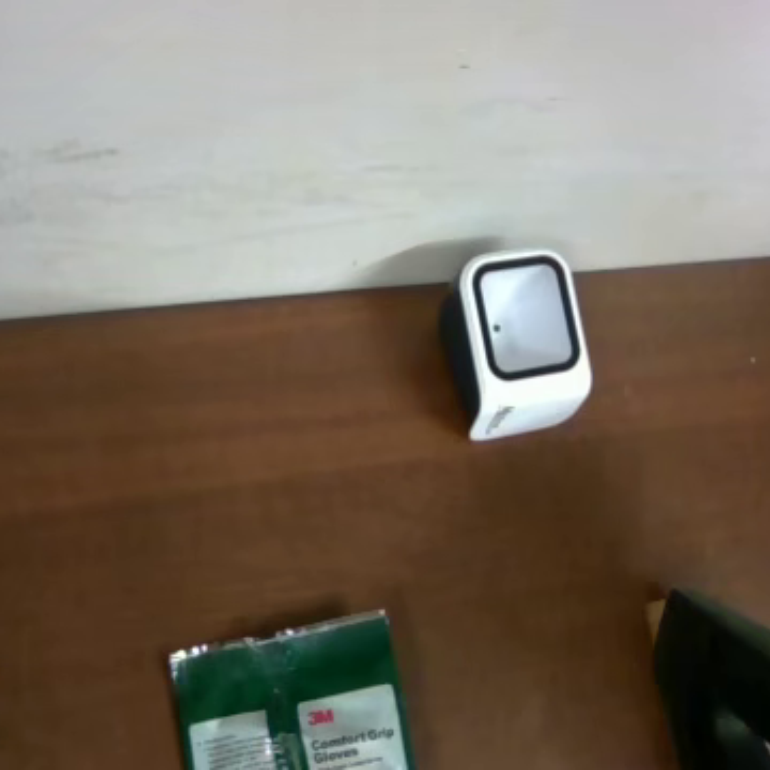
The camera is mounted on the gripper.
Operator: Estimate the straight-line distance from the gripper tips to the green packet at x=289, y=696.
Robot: 37.9cm
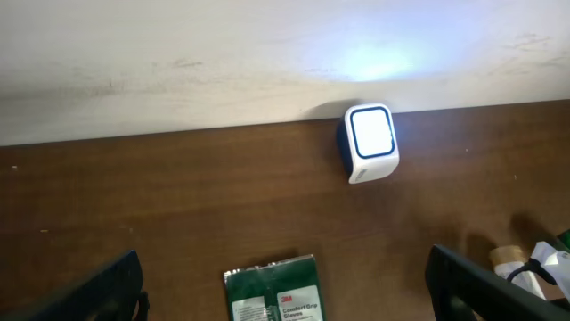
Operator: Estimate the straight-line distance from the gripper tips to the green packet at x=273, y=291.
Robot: 37.9cm
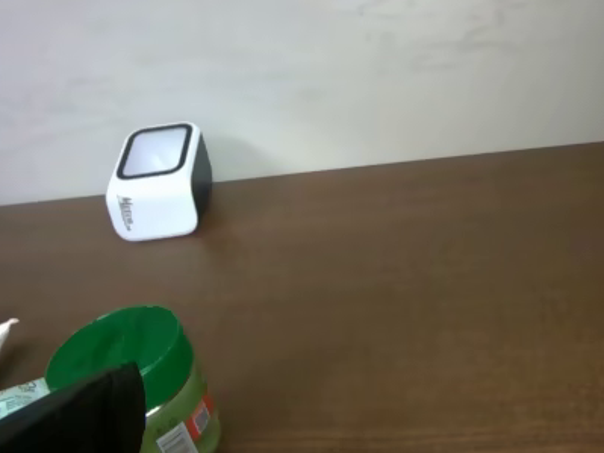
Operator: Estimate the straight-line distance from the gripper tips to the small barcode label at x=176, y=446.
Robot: 20.0cm
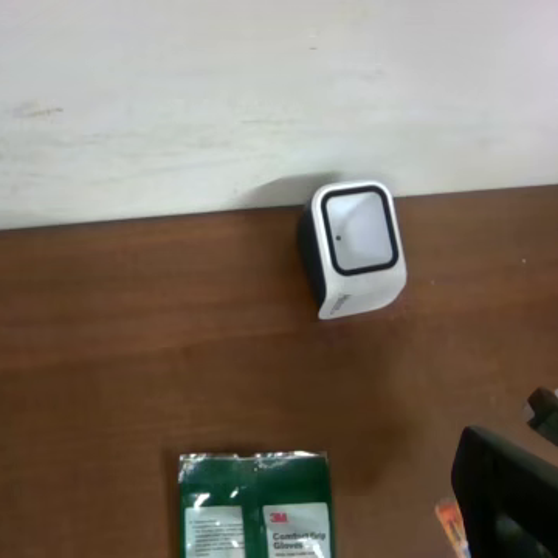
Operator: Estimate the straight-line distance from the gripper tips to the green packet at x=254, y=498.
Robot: 39.6cm
